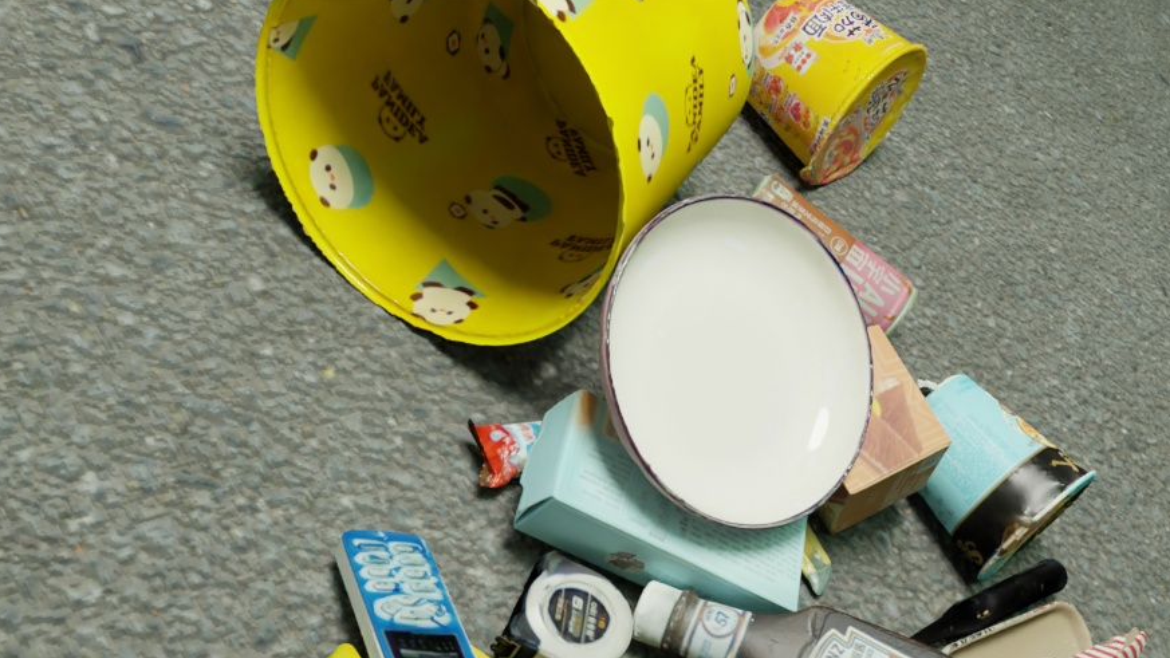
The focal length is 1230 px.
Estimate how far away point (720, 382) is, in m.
0.692
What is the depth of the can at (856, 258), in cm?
94.0
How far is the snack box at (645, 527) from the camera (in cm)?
72.3
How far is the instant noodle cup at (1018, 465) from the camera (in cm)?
87.8
